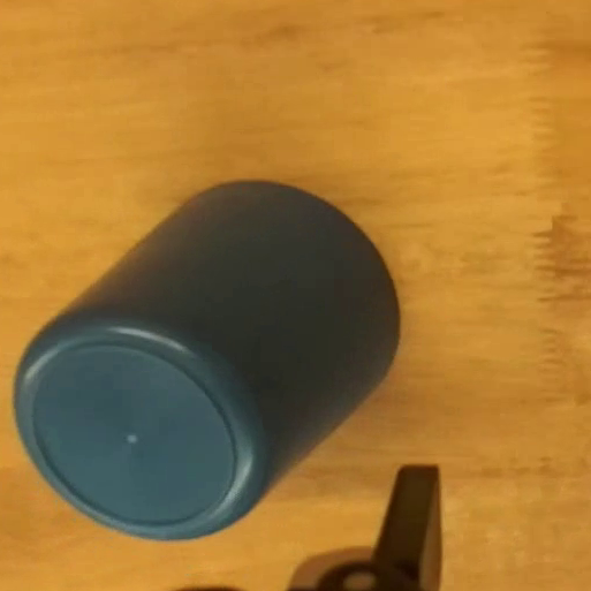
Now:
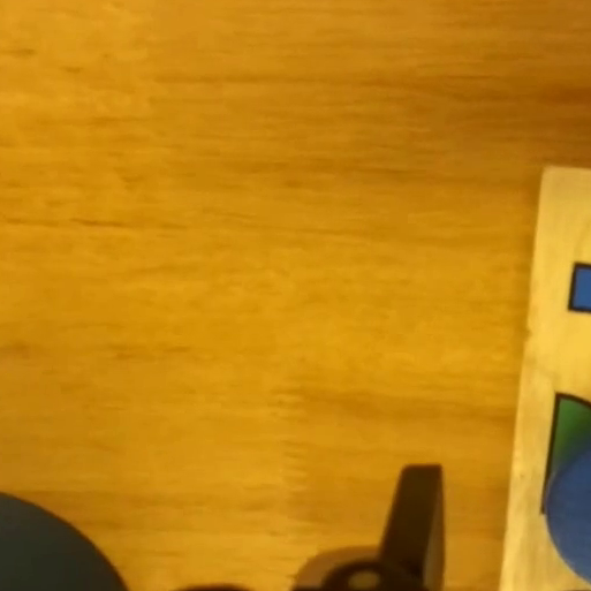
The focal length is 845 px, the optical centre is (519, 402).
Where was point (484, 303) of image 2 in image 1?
out of view
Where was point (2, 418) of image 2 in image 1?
[271, 106]
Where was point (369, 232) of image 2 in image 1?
out of view
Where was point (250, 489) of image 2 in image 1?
[498, 150]
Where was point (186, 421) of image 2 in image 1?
[439, 88]
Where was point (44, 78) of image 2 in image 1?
out of view
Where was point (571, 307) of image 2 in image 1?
out of view
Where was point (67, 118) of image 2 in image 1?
out of view
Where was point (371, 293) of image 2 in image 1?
out of view
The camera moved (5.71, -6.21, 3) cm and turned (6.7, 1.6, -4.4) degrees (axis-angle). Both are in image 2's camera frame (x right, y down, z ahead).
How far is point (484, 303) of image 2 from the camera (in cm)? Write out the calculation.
Same point in image 1: out of view, so can't triangulate
Depth ≈ 18.3 cm
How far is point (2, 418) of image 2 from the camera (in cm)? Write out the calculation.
Same point in image 1: (271, 106)
Lens distortion: small
Without the rotation = (271, 106) rotated by (-6.7, -1.6, 4.4) degrees = (273, 193)
Parallax in x = 273 - 2 = 271 px
Pixels from centre = 273 - 519 = -246 px
Depth = (focal length * move right - pixels from centre * move ahead) / parallax = (845 * 5.71 - (-246) * 3) / 271 = (4824.95 - (-738)) / 271 = 5562.95 / 271 = 20.5 cm
